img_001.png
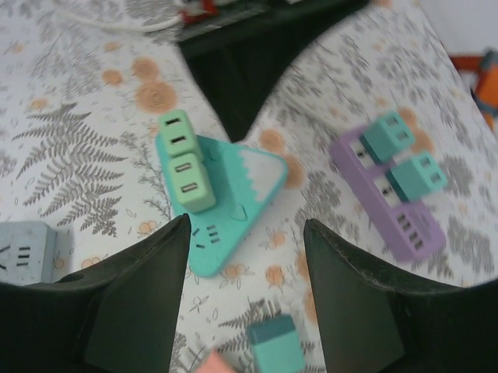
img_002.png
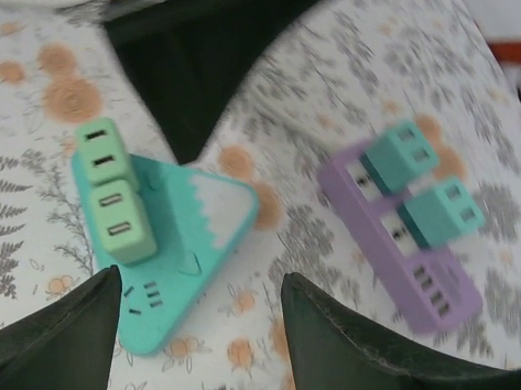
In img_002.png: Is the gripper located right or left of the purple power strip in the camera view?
left
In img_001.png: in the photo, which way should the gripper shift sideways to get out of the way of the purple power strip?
left
